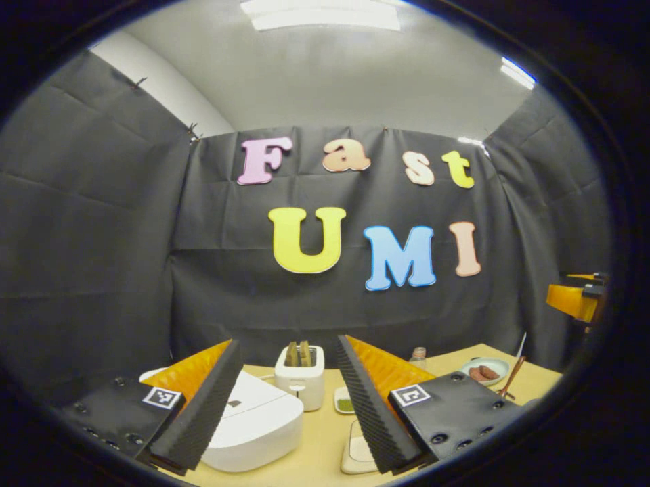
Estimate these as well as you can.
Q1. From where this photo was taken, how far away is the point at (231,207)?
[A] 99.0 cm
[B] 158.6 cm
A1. A

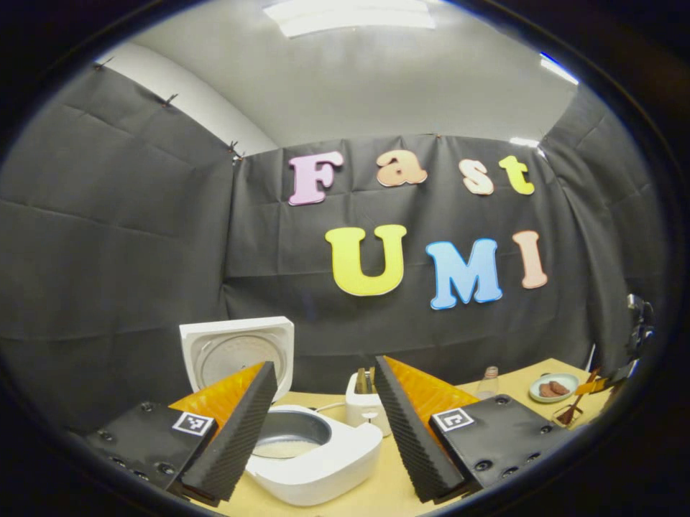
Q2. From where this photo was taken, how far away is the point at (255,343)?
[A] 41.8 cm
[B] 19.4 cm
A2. A

